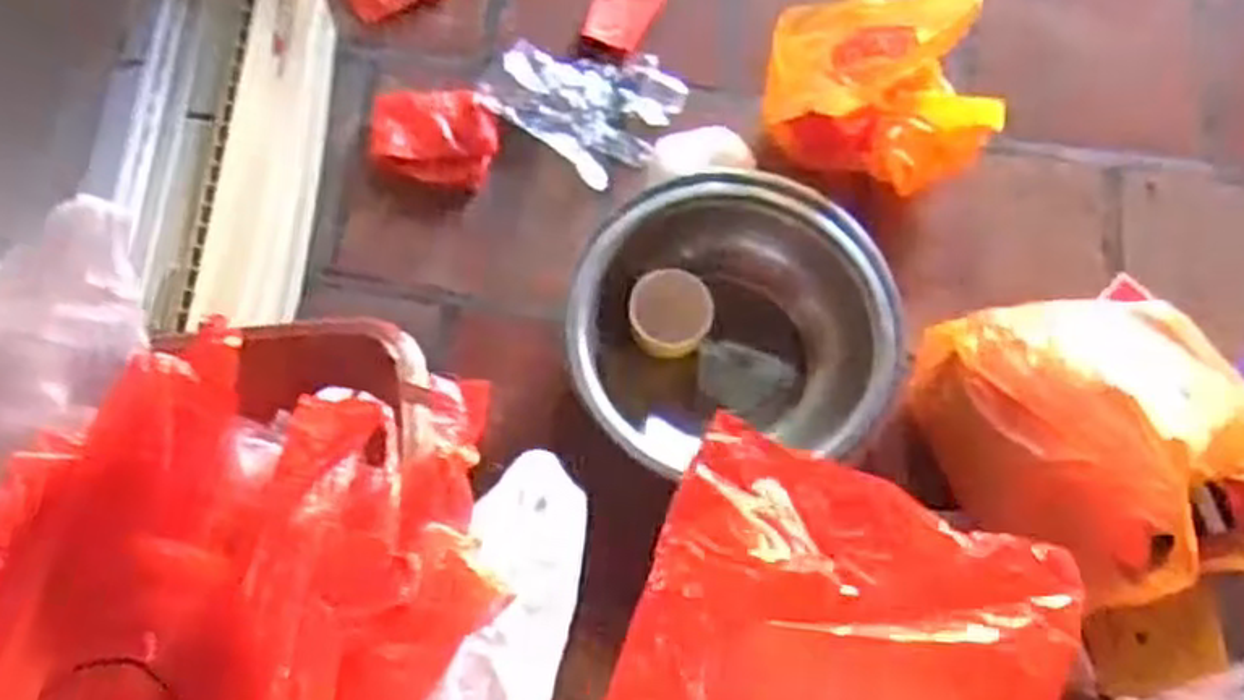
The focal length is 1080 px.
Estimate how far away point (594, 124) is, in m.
1.326
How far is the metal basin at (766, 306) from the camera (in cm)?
118.8
